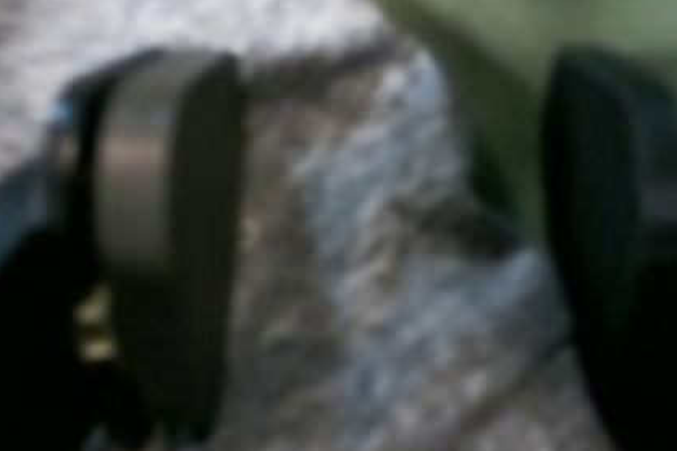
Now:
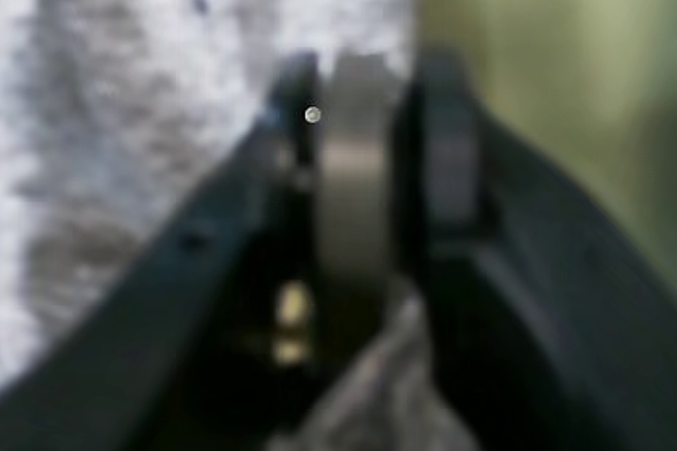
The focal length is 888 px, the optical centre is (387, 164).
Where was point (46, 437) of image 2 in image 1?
on the gripper
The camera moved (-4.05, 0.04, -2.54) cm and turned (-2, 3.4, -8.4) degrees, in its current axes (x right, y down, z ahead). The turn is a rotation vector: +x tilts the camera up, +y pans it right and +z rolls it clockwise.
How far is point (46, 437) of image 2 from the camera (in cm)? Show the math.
In image 1: it moves with the camera, so can't triangulate
Estimated depth ≈ 6.2 cm
